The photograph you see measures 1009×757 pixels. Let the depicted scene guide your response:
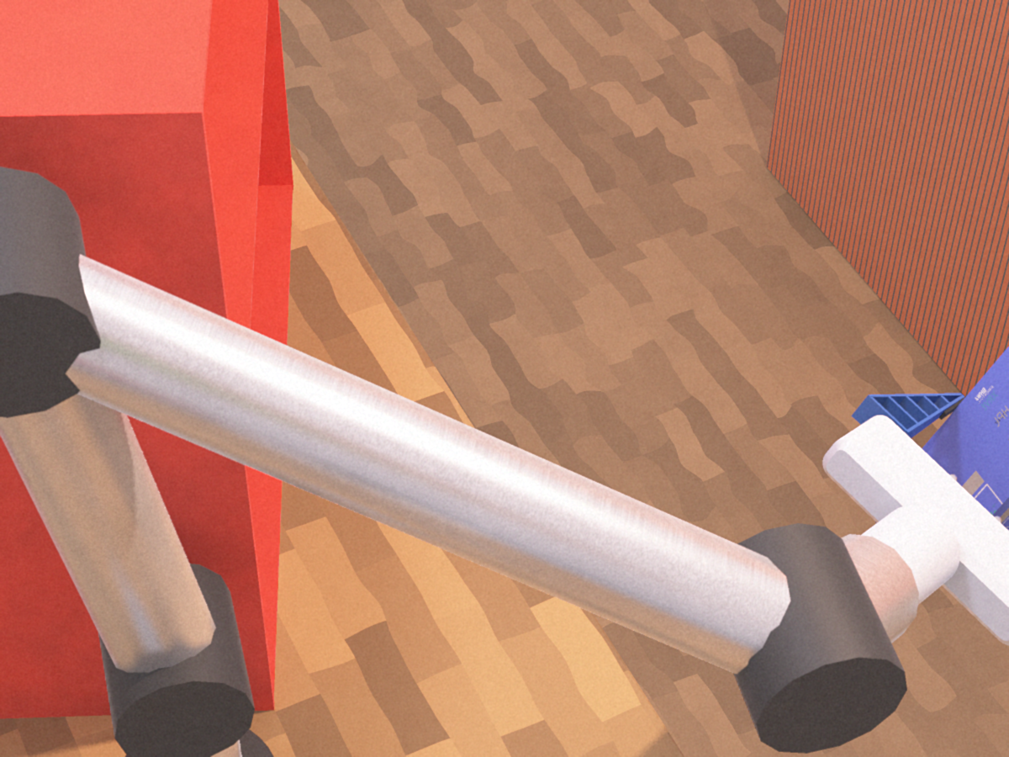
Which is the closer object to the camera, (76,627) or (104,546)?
(104,546)

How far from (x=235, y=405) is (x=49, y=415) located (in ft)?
0.308

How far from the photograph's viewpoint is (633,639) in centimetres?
246.1

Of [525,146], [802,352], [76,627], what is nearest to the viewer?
[76,627]

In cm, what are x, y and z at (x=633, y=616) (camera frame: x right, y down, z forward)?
(6.2, 11.4, 99.8)

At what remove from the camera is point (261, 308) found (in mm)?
1593

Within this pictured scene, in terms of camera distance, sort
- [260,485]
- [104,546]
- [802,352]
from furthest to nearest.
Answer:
[802,352]
[260,485]
[104,546]

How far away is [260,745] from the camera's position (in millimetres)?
1290

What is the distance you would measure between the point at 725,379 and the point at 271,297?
1244 millimetres

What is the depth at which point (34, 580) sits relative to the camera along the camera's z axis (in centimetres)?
123.9

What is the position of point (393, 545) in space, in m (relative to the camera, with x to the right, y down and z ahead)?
(-0.077, 0.116, 1.443)

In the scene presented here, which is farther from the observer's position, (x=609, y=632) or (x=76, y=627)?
(x=609, y=632)

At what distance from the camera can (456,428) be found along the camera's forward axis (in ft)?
3.220

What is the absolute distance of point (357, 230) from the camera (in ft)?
9.645

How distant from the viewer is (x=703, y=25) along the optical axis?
327.3cm

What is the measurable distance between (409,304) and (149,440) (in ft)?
5.556

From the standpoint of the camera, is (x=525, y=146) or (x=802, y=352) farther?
(x=525, y=146)

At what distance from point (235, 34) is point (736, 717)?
123.2cm

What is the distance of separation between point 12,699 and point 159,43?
0.501 meters

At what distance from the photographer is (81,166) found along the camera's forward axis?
1.006 metres

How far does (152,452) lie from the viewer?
116.0 cm

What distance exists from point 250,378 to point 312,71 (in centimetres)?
229.4

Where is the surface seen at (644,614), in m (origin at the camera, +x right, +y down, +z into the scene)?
(0.067, 0.113, 0.997)
